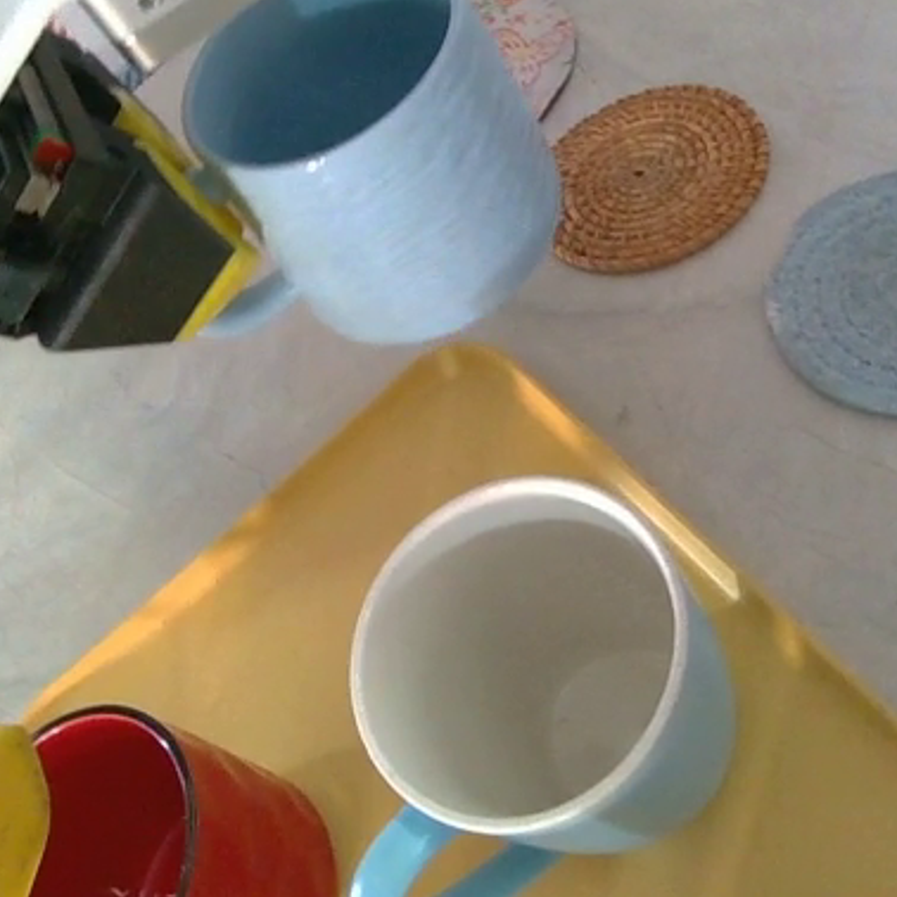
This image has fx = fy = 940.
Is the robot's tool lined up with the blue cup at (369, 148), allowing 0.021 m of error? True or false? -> False.
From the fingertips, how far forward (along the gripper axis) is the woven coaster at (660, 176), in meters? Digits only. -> 0.35
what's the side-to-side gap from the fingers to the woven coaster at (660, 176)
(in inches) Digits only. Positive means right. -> +3
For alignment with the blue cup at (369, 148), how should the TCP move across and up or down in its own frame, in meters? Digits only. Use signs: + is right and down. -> (-0.03, -0.03)
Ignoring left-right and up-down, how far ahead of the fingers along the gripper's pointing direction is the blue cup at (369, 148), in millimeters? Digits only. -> 188
